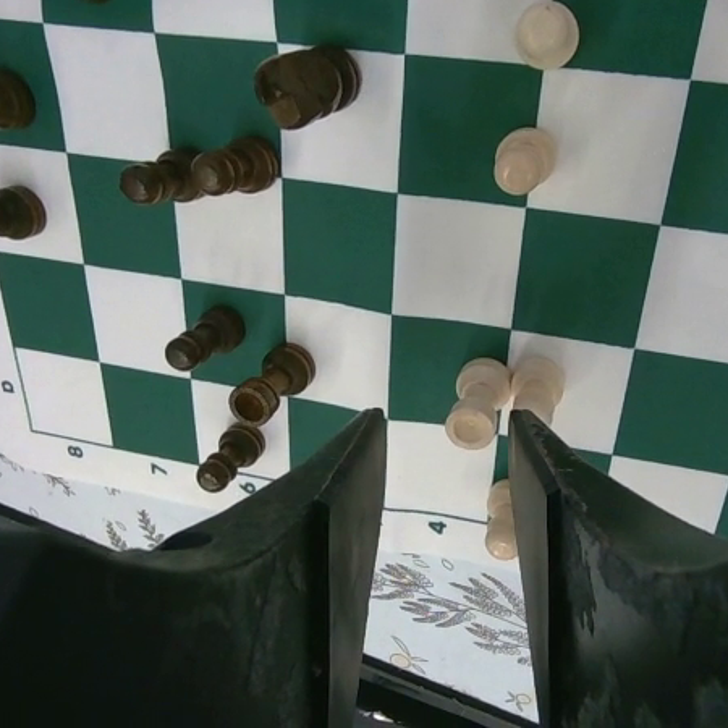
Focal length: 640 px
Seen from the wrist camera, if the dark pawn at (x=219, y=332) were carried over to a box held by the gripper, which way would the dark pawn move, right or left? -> right
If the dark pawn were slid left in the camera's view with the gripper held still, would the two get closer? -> no
